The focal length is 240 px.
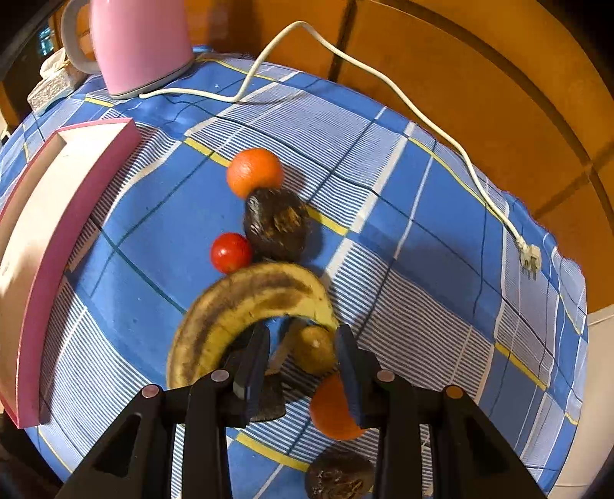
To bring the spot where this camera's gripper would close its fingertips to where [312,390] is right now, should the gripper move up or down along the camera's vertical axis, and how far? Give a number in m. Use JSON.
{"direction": "down", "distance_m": 0.039}

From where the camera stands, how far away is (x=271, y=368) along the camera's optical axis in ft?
0.436

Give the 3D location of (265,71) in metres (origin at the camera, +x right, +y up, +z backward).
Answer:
(-0.051, 0.273, -0.242)

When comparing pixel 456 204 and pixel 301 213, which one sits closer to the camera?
pixel 301 213

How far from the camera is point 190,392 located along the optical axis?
0.217 ft

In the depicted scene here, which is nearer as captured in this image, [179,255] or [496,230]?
[179,255]

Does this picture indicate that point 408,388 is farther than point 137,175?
No

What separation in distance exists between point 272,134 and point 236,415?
0.215 metres

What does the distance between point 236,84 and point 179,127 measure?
0.347ft

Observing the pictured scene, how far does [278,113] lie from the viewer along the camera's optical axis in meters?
0.207

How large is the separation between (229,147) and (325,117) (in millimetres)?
110

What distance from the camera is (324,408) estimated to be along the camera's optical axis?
102 millimetres

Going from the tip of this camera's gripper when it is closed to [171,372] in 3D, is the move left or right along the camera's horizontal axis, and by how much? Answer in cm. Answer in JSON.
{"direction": "left", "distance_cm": 6.9}

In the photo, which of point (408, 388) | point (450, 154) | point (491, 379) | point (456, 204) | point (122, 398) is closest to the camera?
point (408, 388)

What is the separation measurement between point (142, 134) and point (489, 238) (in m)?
0.384

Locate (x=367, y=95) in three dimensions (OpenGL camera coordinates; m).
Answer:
(0.094, 0.246, -0.262)

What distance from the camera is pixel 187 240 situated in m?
0.149

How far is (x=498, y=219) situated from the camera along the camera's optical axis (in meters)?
0.215

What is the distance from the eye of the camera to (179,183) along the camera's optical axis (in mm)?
162

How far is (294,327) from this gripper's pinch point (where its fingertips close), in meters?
0.015

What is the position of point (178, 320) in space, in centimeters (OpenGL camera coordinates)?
(-7.7, -3.3, -13.1)

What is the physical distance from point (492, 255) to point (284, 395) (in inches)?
9.57

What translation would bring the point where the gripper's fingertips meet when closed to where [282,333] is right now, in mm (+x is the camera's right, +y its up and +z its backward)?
(-13, -4, -12)

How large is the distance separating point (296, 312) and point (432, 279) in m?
0.115

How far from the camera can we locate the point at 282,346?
0.138 m

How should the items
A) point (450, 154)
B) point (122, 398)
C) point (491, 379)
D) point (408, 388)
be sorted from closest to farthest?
point (408, 388), point (122, 398), point (491, 379), point (450, 154)

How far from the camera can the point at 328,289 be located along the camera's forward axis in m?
0.154
